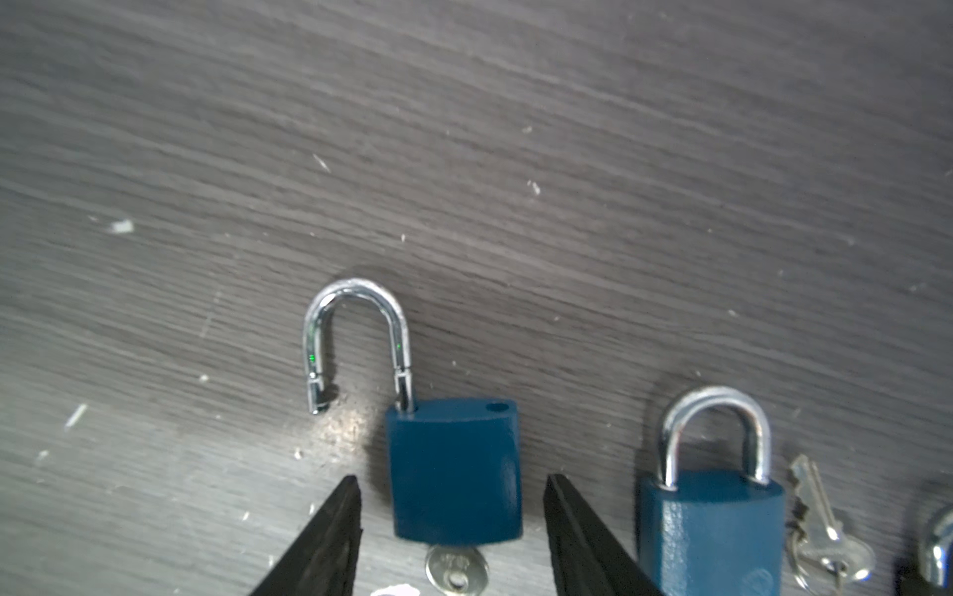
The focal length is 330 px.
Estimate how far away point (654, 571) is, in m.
0.097
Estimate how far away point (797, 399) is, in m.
0.102
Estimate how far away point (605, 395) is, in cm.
10.2
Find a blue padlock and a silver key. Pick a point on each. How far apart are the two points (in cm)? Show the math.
Blue padlock: at (453, 470), depth ~ 8.8 cm
Silver key: at (457, 567), depth ~ 10.7 cm
Difference in the image plane ~ 3.8 cm
Depth difference = 10.7 - 8.8 = 1.9 cm
Straight-line distance = sqrt(difference in the image plane**2 + depth difference**2) = sqrt(3.8**2 + 1.9**2) = 4.2 cm
